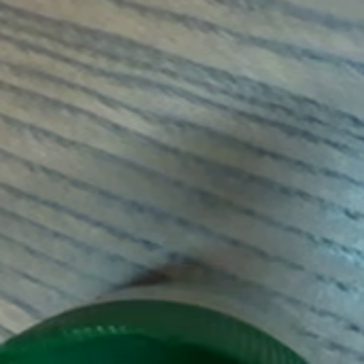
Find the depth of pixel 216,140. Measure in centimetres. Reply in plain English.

The estimated depth of pixel 216,140 from the camera is 15.9 centimetres.

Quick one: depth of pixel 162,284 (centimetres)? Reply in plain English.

The distance between the lens and pixel 162,284 is 15.7 centimetres.

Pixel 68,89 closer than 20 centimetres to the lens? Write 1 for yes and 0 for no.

1

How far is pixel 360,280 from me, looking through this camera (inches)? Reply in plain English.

From the viewpoint of this photo, pixel 360,280 is 6.0 inches away.

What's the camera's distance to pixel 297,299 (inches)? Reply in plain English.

Along the camera's viewing axis, pixel 297,299 is 6.1 inches out.

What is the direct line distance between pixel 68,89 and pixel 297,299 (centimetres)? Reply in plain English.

A straight line from pixel 68,89 to pixel 297,299 would be 7.2 centimetres long.

